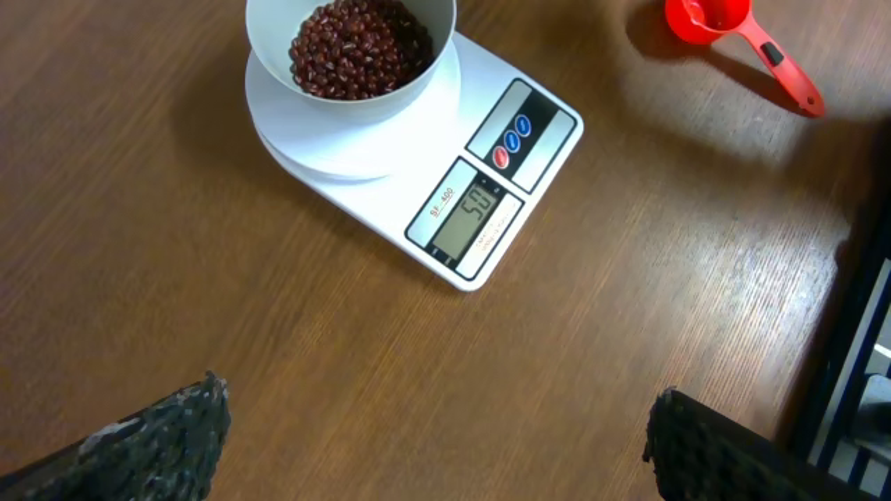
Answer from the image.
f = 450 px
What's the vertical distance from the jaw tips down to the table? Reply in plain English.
The tips are 21.0 cm up.
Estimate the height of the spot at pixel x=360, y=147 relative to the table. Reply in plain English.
It's 4.0 cm up.
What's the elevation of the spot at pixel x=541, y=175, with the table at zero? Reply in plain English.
Its height is 1.6 cm.
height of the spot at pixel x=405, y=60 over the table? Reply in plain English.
It's 5.4 cm up.
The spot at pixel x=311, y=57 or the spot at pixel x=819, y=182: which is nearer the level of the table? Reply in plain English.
The spot at pixel x=819, y=182 is lower.
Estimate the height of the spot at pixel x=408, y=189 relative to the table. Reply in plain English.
Its height is 2.4 cm.
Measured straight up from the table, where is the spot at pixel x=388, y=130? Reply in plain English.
Its height is 4.1 cm.
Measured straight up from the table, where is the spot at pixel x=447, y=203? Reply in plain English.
Its height is 2.1 cm.
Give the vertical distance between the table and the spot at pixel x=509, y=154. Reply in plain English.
Its height is 1.9 cm.
